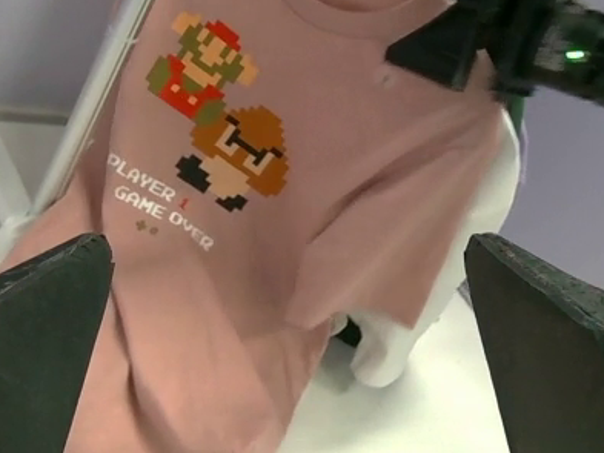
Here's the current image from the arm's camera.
<question>Please determine whether the spot at (0, 358) is closer to the camera than the spot at (263, 8). Yes or no?</question>
<answer>Yes.</answer>
<question>What's the distance from my viewpoint to the spot at (8, 129)?</question>
<answer>Approximately 70.1 cm.</answer>
<question>If I drew a straight line from the spot at (343, 355) to the spot at (263, 8), how long would it be?</question>
<answer>Approximately 40.2 cm.</answer>
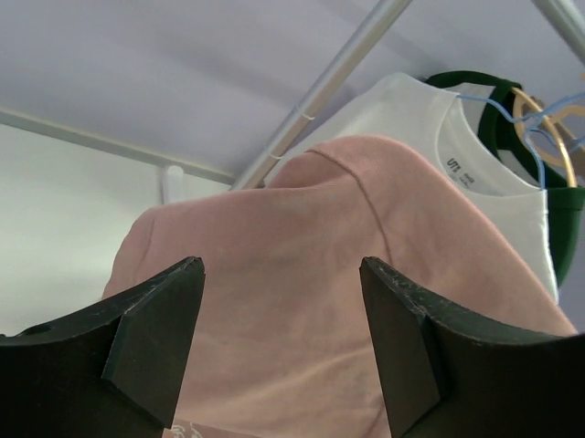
<question>Please determine whether the spot at (185, 187) is closer to the camera than the spot at (51, 53). Yes or no?</question>
<answer>No.</answer>
<question>What's the distance from my viewpoint to the spot at (432, 333)?</question>
<answer>Approximately 7.4 cm.</answer>
<question>If I drew a straight line from the spot at (447, 373) to the spot at (406, 111), how long would it be?</question>
<answer>Approximately 51.1 cm.</answer>
